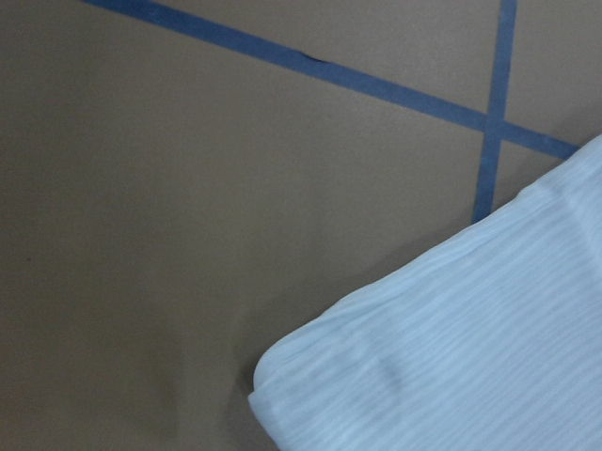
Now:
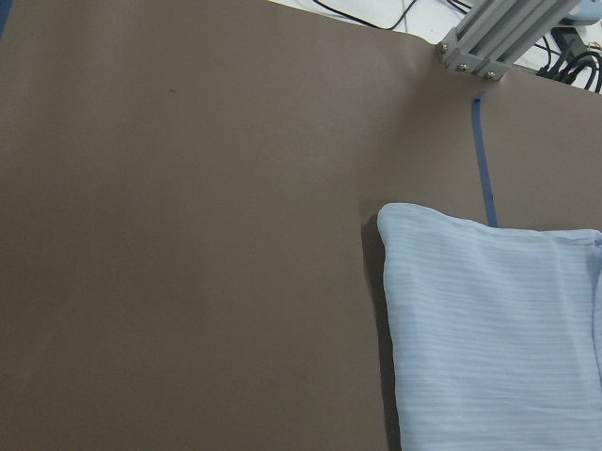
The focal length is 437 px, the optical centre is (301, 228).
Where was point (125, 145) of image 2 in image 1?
out of view
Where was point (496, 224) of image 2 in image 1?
out of view
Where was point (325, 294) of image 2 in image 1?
out of view
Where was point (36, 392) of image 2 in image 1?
out of view
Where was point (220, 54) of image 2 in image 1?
out of view
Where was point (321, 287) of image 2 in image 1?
out of view
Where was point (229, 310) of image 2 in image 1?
out of view
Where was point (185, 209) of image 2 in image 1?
out of view
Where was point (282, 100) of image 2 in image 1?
out of view
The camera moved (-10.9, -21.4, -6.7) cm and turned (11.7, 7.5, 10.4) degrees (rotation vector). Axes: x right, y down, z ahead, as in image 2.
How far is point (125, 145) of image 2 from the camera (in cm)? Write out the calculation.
In image 1: out of view, so can't triangulate
Depth by eye ≈ 30.0 cm
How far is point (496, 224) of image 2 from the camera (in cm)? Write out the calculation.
In image 1: out of view, so can't triangulate
Depth by eye ≈ 38.0 cm
